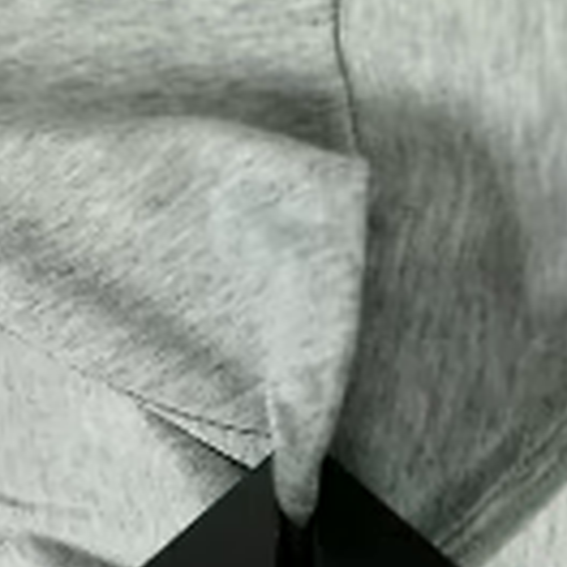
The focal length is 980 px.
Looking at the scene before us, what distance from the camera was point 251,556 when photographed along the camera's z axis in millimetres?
122

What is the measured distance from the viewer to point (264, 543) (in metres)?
0.126

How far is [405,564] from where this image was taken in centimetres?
11.9

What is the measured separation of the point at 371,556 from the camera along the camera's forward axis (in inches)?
4.75
